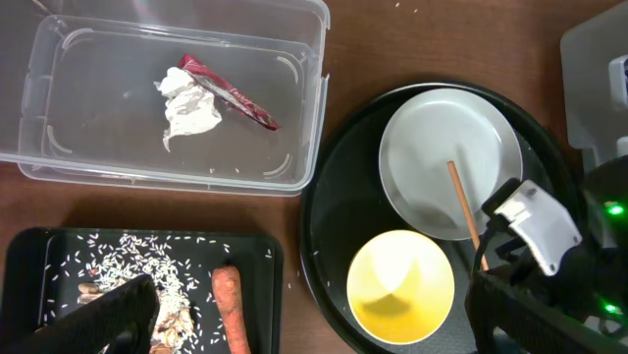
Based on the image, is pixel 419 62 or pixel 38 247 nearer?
pixel 38 247

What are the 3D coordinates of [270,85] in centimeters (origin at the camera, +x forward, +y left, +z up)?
(39.2, 5.5, 11.4)

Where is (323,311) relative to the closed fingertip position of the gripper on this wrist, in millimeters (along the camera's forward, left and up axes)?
(262, -11, -116)

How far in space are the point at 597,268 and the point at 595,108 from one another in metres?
0.258

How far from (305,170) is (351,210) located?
0.306 feet

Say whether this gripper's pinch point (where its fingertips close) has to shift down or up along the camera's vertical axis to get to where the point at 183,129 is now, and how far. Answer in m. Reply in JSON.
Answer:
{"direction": "up", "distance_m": 0.087}

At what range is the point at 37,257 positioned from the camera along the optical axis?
334mm

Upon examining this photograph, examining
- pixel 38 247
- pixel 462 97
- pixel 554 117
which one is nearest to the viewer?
pixel 38 247

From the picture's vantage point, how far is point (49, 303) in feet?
1.112

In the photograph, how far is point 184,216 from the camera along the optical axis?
368 millimetres

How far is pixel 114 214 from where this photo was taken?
1.178 feet

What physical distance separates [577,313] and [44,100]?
57.2 centimetres

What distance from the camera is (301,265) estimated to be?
37.8cm

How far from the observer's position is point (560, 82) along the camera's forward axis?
44.7 cm

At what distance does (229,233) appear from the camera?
0.363 meters

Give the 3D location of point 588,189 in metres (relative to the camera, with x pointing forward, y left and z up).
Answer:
(0.218, -0.189, -0.008)

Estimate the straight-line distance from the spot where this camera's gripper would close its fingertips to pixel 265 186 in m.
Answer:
0.268

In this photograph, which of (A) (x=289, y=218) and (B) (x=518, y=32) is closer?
(A) (x=289, y=218)

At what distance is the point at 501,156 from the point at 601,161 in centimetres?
11.6

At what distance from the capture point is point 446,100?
407mm

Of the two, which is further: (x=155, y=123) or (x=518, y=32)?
(x=518, y=32)

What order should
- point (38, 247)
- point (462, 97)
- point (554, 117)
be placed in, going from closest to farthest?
point (38, 247) → point (462, 97) → point (554, 117)

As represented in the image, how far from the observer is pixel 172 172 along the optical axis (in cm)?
36.8

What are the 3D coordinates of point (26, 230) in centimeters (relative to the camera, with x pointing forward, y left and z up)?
(31.4, 28.7, -5.3)

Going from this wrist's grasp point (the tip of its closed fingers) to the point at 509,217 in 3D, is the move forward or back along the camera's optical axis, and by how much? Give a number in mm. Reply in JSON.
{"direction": "forward", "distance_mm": 182}

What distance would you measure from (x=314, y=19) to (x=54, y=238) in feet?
1.188

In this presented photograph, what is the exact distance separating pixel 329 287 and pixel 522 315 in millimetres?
323
